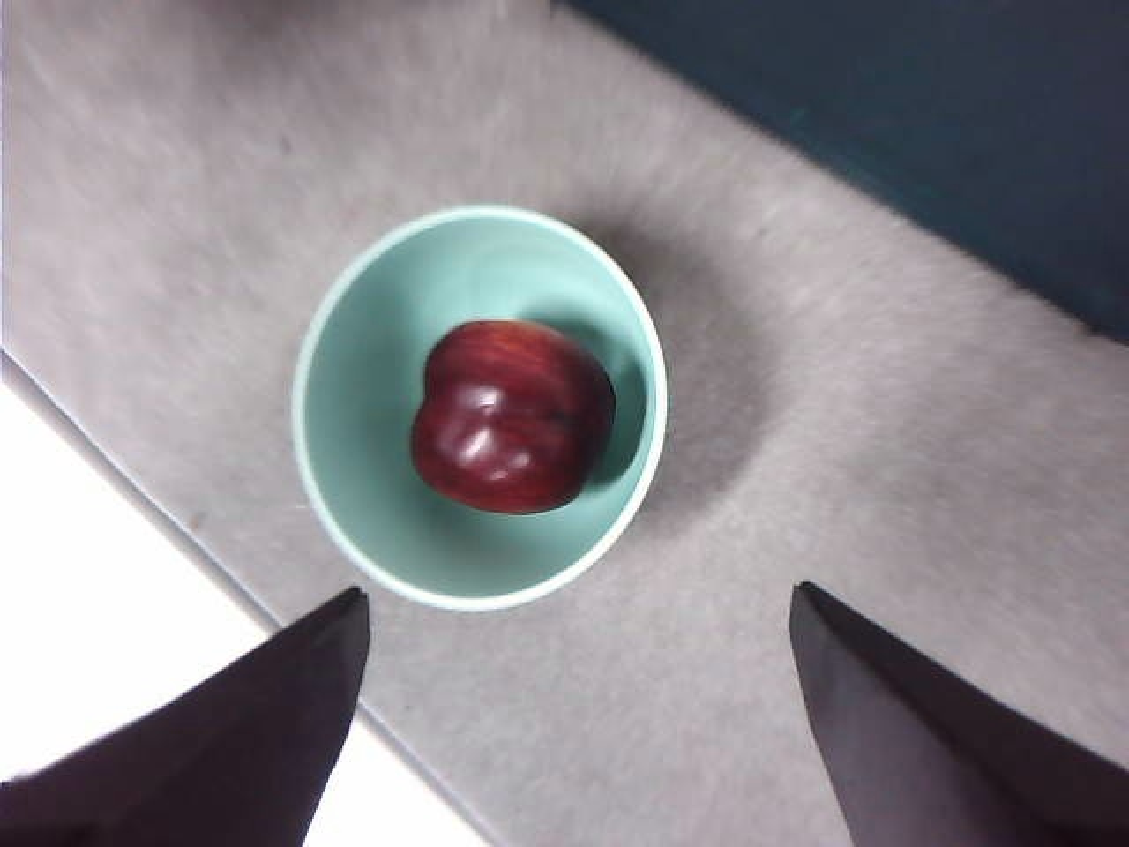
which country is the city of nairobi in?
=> it's in kenya
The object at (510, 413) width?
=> Close to 5.7 centimeters.
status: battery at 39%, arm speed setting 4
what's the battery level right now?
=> the battery is at 39%.
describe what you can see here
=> a shiny dark red fruit that looks like an apple sits inside a pale green round container on a grey surface. two dark gripper fingers come in from the bottom corners. there's a dark blue area at the top right and a bright white area at the bottom left.
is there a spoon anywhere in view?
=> no, there's no spoon in view.
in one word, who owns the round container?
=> unknown
